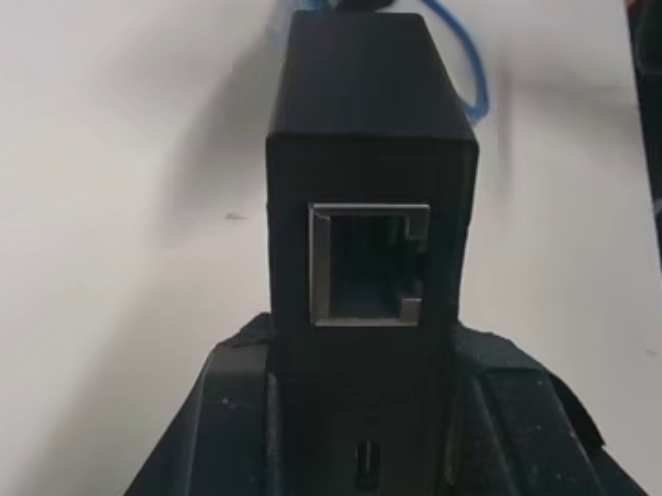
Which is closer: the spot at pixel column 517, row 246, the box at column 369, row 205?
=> The box at column 369, row 205.
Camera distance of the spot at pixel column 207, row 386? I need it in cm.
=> Approx. 7.6 centimeters.
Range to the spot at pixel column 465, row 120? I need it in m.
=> Approx. 0.081 meters.
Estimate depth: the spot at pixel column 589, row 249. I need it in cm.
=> Approx. 30.6 centimeters.
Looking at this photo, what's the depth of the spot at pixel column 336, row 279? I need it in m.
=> Approx. 0.081 meters.
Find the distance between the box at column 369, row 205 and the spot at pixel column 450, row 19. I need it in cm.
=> Approx. 37.4 centimeters.
